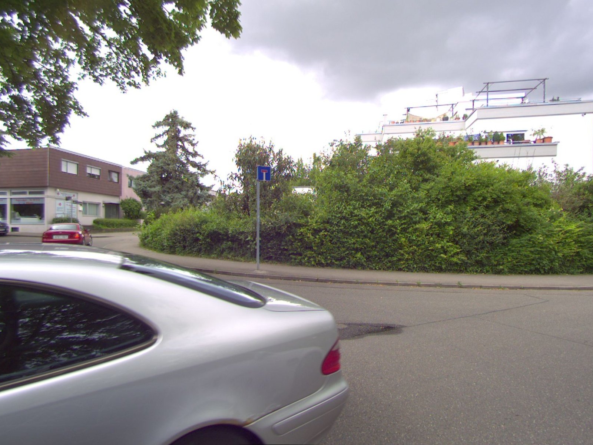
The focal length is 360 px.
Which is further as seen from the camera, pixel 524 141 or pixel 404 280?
pixel 524 141

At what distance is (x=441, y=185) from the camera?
11.6 m

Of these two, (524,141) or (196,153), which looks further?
(196,153)

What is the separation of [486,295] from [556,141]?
18.2 metres

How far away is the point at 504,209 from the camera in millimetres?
11982

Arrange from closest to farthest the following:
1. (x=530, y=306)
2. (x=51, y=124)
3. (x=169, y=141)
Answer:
(x=530, y=306), (x=51, y=124), (x=169, y=141)

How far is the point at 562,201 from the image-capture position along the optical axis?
13.2 m

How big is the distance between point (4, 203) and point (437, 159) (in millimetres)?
39536

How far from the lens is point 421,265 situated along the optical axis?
37.4ft

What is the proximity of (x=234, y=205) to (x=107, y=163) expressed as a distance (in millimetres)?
28374

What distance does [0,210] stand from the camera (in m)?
34.0

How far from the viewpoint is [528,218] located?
12754mm

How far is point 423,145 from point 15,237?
2545cm

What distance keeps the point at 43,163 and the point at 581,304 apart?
35359 millimetres

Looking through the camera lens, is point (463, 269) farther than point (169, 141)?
No

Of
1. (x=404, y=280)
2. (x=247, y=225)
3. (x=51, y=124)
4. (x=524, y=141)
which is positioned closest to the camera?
(x=404, y=280)

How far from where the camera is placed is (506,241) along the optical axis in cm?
1185

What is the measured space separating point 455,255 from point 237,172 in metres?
8.82

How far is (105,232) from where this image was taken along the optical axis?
30.5 m

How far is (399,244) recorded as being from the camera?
11.4 m

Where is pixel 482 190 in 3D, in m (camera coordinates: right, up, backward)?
(5.69, 0.94, -11.51)

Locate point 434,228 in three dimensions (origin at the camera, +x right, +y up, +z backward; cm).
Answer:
(423, -20, -1142)

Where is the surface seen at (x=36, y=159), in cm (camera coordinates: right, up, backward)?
(-2190, 508, -2971)
